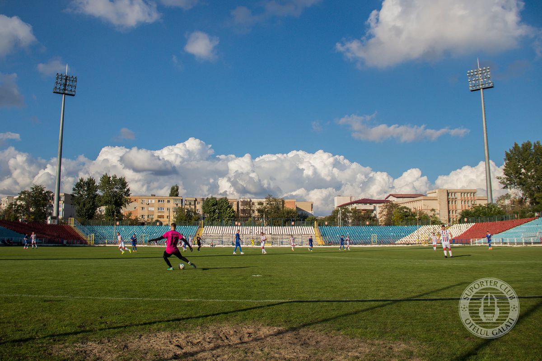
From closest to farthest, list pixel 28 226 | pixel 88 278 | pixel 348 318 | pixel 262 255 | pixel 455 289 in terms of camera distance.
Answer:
pixel 348 318 → pixel 455 289 → pixel 88 278 → pixel 262 255 → pixel 28 226

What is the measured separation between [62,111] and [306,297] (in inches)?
2967

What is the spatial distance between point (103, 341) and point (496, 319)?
747 centimetres

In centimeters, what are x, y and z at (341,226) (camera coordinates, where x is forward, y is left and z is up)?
(7419, -1404, -920)

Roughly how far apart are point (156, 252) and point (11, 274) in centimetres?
2481

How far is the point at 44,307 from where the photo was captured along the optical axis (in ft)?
27.6

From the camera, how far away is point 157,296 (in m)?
10.0

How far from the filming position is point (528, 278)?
44.4 ft

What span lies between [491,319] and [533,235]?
56.5m

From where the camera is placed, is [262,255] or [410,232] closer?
[262,255]

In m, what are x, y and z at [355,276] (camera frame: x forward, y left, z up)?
(14.64, -3.30, -3.78)

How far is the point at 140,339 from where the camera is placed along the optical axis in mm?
6375

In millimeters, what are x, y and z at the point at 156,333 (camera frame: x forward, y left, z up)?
(6660, 2050, -2726)

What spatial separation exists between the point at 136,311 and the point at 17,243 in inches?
2383

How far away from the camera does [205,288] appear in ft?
37.5

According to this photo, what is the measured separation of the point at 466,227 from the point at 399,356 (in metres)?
72.2

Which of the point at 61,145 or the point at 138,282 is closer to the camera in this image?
the point at 138,282

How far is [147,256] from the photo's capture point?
31.0m

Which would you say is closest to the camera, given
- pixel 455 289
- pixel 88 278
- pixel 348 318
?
pixel 348 318

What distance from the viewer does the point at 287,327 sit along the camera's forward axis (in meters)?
7.08

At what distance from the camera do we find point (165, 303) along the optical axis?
29.8 ft

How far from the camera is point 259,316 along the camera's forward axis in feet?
25.9

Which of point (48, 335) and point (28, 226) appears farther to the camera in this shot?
point (28, 226)
